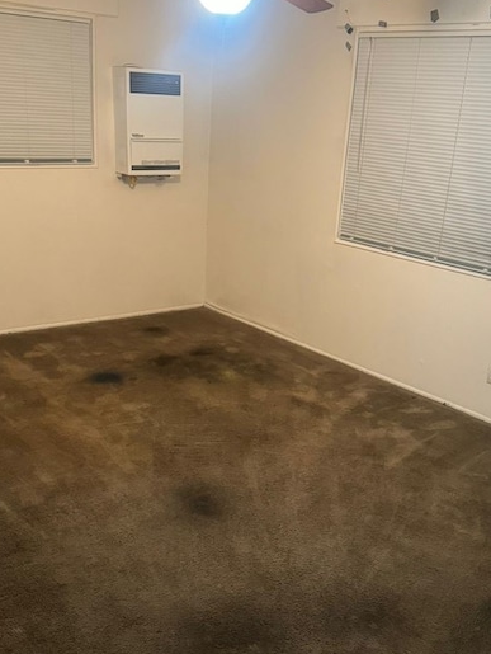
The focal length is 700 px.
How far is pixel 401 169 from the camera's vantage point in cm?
441

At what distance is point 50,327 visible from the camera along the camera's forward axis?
5.29 m

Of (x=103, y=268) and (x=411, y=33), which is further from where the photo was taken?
(x=103, y=268)

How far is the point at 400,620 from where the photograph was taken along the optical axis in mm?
2414

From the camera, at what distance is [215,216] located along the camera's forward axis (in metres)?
5.85

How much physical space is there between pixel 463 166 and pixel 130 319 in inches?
112

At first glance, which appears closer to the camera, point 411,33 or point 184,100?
point 411,33

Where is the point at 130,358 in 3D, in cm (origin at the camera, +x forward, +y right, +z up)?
(477, -79, -22)

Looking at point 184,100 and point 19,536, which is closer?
point 19,536

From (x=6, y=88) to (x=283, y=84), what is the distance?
1.89m

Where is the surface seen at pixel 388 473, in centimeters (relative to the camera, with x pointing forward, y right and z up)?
(344, 72, -73)

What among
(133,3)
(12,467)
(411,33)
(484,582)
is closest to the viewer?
(484,582)

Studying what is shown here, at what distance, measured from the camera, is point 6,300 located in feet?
16.5

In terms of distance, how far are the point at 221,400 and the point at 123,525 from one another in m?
1.42

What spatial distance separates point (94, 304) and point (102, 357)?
0.85 metres

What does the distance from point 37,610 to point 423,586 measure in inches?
55.8

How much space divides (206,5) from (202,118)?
265cm

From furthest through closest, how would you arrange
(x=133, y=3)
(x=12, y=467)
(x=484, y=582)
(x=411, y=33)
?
(x=133, y=3) → (x=411, y=33) → (x=12, y=467) → (x=484, y=582)

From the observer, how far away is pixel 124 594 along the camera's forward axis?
96.8 inches

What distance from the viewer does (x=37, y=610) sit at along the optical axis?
2358mm

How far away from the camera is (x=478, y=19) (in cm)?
391

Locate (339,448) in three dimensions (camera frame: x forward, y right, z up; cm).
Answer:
(366, 50, -65)

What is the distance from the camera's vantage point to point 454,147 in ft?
13.5
